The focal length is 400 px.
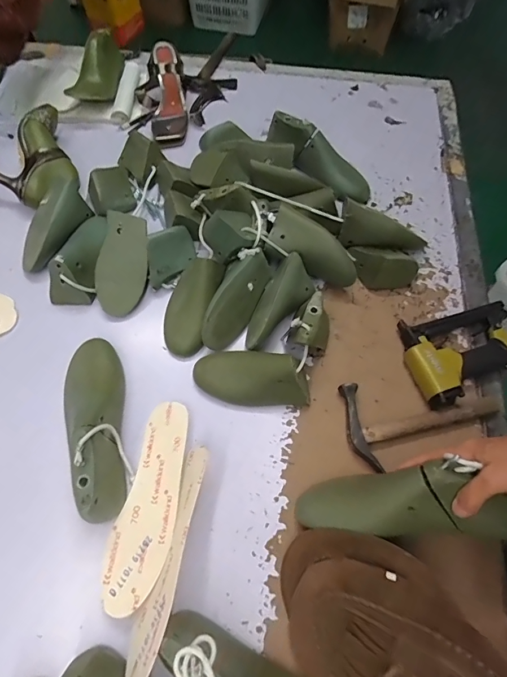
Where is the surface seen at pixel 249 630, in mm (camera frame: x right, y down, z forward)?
(-4, 351, 476)

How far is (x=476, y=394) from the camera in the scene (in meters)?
0.605

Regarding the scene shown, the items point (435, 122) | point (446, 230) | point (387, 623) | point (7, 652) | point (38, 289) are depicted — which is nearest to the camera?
point (387, 623)

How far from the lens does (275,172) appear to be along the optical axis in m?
0.704

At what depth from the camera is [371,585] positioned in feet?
1.455

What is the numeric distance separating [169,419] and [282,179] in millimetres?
454

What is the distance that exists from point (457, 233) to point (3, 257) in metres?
0.842

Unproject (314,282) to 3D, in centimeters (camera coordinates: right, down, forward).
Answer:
(10.7, -9.8, 69.4)

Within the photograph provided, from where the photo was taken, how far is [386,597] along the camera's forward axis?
0.434 metres

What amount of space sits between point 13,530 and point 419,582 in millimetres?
510

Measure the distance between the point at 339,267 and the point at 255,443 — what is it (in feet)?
1.042

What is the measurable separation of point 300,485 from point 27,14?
0.955 m

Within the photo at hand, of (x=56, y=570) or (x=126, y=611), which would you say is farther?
(x=56, y=570)

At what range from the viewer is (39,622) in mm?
481

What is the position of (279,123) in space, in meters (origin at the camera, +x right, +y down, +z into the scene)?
(0.051, -0.430, 0.793)

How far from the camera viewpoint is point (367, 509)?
0.472 metres

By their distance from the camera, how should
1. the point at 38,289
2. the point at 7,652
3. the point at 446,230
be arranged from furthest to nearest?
the point at 446,230, the point at 38,289, the point at 7,652

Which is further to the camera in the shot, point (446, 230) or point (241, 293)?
point (446, 230)

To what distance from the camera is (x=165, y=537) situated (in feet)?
1.614

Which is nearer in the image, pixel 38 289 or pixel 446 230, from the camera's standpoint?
pixel 38 289

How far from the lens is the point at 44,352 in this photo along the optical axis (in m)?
0.631

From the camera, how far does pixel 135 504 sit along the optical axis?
1.714 feet

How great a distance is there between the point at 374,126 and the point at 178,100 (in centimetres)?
44.5
